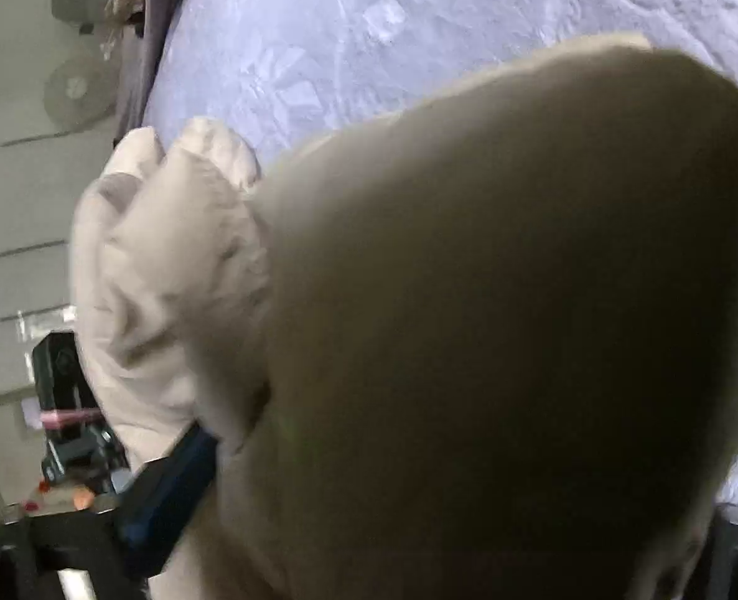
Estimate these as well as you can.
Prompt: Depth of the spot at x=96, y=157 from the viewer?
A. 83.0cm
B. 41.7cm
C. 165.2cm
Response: C

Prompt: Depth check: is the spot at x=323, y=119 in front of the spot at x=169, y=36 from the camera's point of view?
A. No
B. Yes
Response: B

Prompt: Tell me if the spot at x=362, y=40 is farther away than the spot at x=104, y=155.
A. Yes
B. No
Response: B

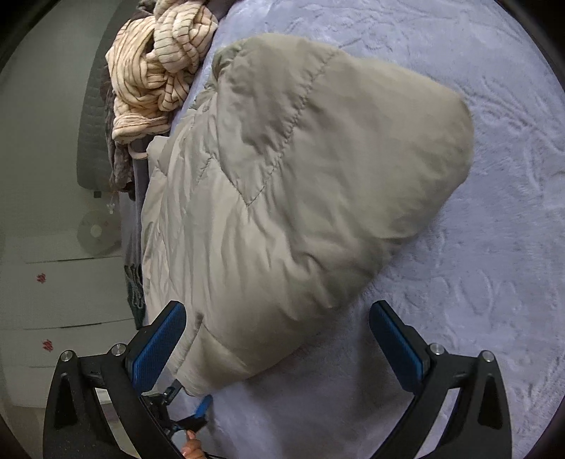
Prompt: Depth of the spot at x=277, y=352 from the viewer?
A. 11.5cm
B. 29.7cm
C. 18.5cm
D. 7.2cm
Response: A

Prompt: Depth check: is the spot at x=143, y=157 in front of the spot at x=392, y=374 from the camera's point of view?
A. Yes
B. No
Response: B

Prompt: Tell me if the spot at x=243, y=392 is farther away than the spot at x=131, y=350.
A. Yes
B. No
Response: A

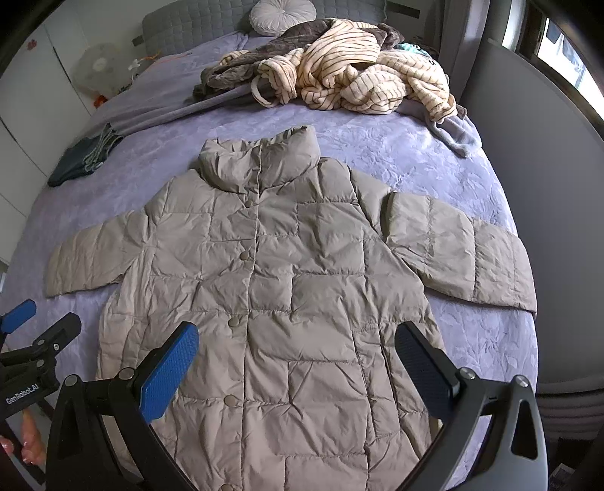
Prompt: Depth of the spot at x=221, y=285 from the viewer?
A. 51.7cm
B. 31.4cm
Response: B

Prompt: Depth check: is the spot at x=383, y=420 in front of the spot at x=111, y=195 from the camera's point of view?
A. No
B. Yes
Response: B

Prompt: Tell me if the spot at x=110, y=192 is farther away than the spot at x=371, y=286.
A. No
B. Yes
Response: B

